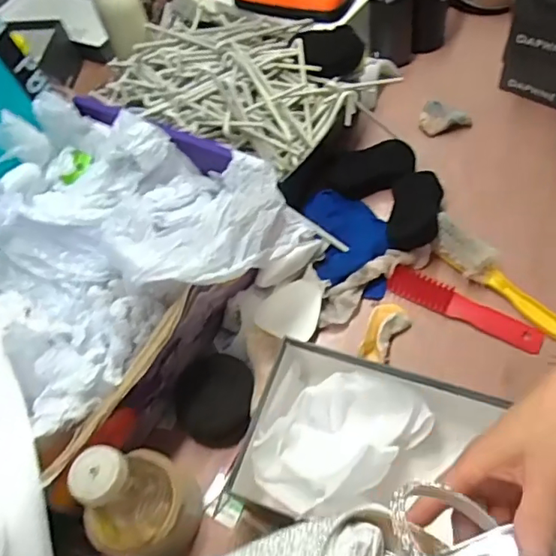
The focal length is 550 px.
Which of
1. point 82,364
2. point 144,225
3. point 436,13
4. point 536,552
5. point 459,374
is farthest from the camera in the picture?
point 436,13

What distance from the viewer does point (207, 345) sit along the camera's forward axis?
650mm

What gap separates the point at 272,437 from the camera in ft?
1.739

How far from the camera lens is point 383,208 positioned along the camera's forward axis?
73.3 cm

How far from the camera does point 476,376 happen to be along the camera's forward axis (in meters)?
0.626

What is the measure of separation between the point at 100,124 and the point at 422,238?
16.59 inches

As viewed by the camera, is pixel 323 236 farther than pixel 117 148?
Yes

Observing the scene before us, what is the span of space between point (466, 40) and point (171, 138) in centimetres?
56.7

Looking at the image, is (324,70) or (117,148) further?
(324,70)

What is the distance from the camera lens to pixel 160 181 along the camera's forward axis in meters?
0.661

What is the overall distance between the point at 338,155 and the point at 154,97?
0.258m

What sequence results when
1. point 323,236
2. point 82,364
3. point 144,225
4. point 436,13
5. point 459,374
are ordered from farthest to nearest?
1. point 436,13
2. point 323,236
3. point 459,374
4. point 144,225
5. point 82,364

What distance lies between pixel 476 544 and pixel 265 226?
1.109ft

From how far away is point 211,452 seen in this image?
631 mm

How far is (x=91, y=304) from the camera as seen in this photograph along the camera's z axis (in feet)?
1.992

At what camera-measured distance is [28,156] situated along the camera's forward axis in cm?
63.4

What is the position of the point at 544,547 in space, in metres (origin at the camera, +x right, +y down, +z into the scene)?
(0.153, 0.153, 0.320)

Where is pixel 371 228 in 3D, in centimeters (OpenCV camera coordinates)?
(12.3, -6.6, 71.4)

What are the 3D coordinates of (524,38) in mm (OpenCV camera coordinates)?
(341, -331, 705)

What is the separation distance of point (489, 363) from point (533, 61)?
0.437m

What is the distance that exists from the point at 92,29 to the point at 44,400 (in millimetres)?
728

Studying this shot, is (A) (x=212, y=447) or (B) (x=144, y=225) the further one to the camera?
(A) (x=212, y=447)

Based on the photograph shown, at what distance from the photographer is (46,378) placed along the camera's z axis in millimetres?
504
